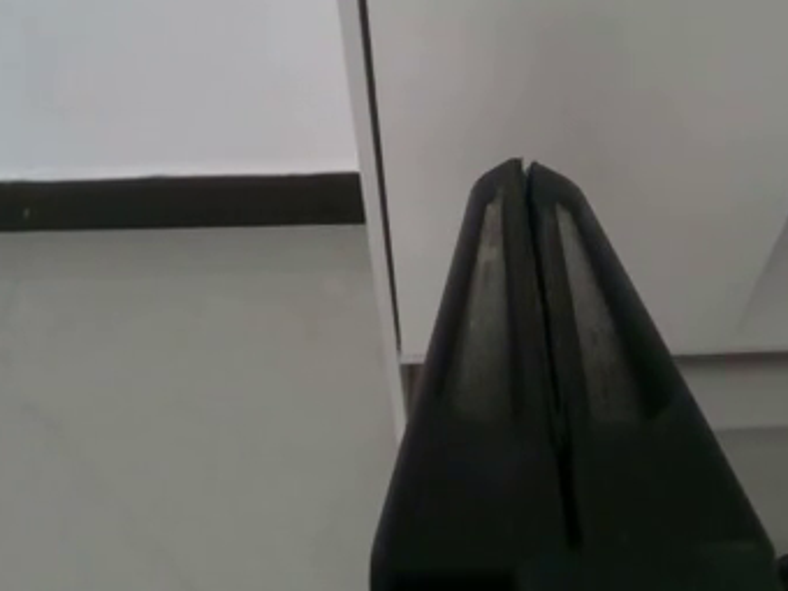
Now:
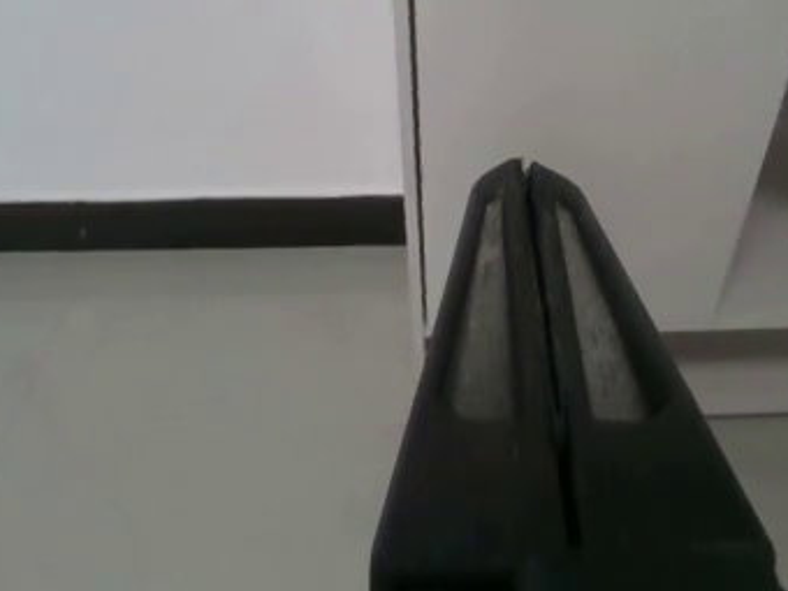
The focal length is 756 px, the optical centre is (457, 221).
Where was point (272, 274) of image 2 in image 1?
[237, 261]
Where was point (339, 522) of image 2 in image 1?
[306, 557]
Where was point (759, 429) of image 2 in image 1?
[774, 448]
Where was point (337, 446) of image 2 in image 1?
[305, 466]
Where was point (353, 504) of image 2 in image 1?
[322, 535]
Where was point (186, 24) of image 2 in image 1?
out of view
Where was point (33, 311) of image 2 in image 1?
out of view
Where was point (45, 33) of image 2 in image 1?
out of view
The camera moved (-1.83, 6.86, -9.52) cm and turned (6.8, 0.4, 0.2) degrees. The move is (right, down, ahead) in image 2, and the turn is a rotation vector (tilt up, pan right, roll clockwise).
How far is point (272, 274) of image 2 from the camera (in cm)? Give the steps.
Match in image 1: (237, 261)
Lens distortion: small
Corrected for the turn = (237, 261) rotated by (-6.8, -0.4, -0.2) degrees = (229, 353)
Disparity in y = 353 − 274 = 79 px
Pixels from centre = 353 − 221 = 132 px
Depth = (focal length × move down − pixels from centre × move ahead) / disparity = (756 × 6.86 − 132 × (-9.52)) / 79 = (5186.16 − (-1256.64)) / 79 = 6442.8 / 79 = 81.6 cm
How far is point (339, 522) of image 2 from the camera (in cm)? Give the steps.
Match in image 1: (306, 557)
Lens distortion: small
Corrected for the turn = (306, 557) rotated by (-6.8, -0.4, -0.2) degrees = (292, 672)
Disparity in y = 672 − 522 = 150 px
Pixels from centre = 672 − 221 = 451 px
Depth = (focal length × move down − pixels from centre × move ahead) / disparity = (756 × 6.86 − 451 × (-9.52)) / 150 = (5186.16 − (-4293.52)) / 150 = 9479.68 / 150 = 63.2 cm
